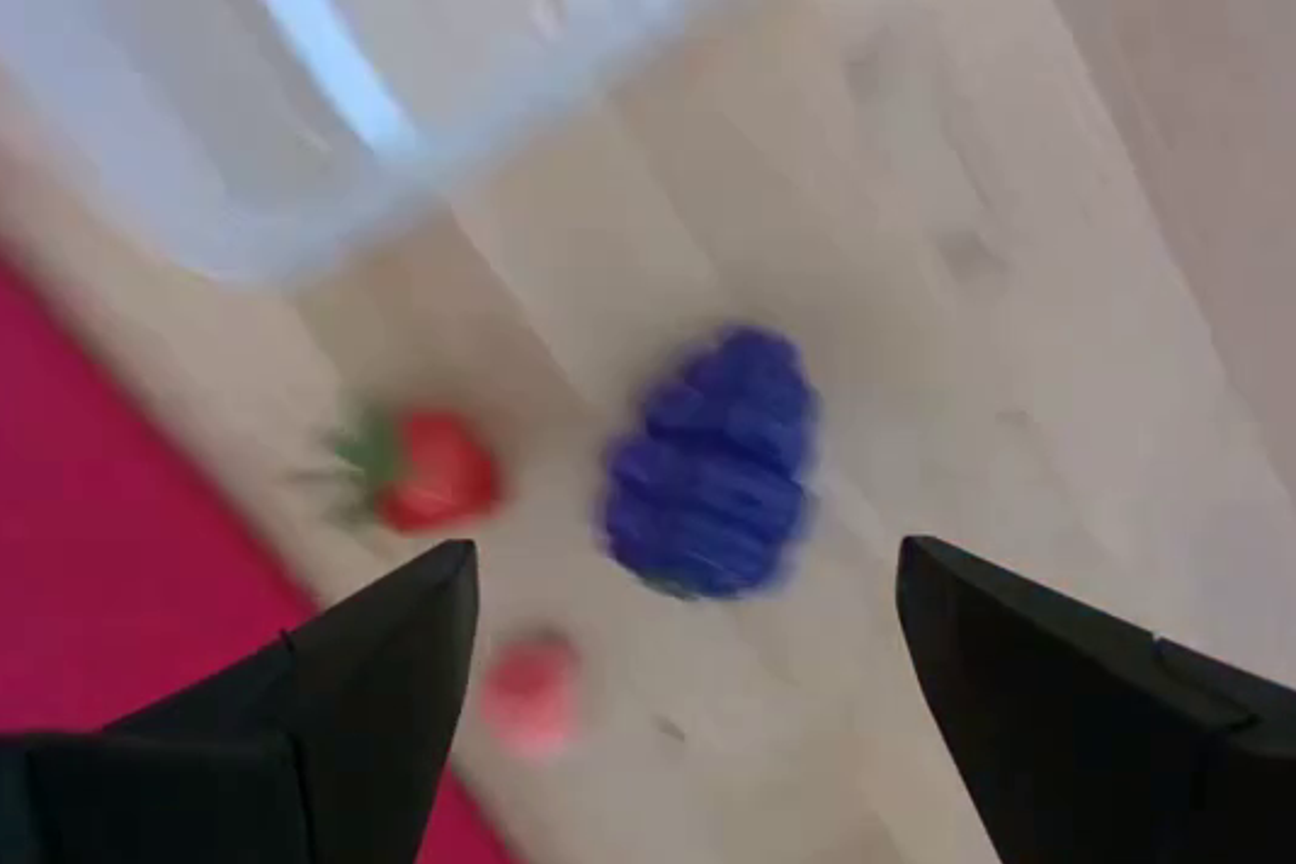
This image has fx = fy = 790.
Seen from the camera, does reaching the small strawberry @ 425,469 from its left put the hand between the purple fruit @ 709,464 and the small strawberry @ 425,469?
no
Suppose the small strawberry @ 425,469 is moved to where the purple fruit @ 709,464 now sits. Which way does it go in the image, left or right?
right
